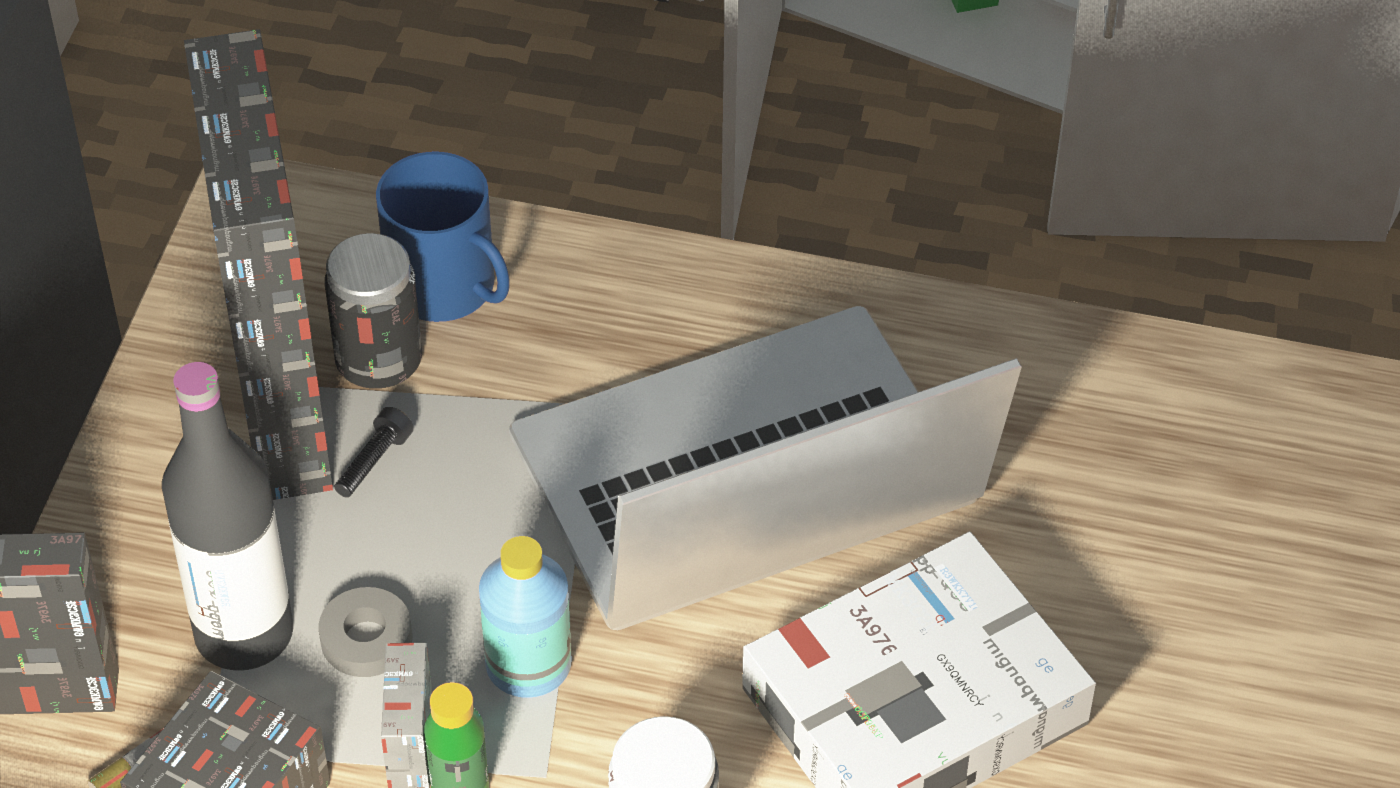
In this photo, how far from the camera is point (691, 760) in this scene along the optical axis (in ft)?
7.081

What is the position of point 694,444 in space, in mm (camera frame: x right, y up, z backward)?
(-4, -40, -2448)

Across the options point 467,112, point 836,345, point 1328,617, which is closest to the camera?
point 1328,617

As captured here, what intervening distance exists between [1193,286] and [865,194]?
384 mm

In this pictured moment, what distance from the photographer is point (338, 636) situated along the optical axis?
232.1cm

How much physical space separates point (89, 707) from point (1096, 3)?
54.77 inches

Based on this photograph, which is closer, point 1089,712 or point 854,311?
point 1089,712

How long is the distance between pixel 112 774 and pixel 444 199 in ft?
1.905

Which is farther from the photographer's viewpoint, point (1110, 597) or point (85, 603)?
point (1110, 597)

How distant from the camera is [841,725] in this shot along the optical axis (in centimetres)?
223.0

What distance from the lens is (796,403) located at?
8.120 ft

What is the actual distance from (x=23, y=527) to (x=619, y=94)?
108.2 cm

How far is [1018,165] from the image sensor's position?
138.89 inches

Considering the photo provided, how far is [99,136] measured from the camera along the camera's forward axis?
11.641 feet

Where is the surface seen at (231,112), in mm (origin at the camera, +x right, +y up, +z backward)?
(-342, 206, -2249)

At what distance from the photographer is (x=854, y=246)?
344.8 centimetres

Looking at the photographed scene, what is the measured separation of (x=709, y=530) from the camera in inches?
89.24
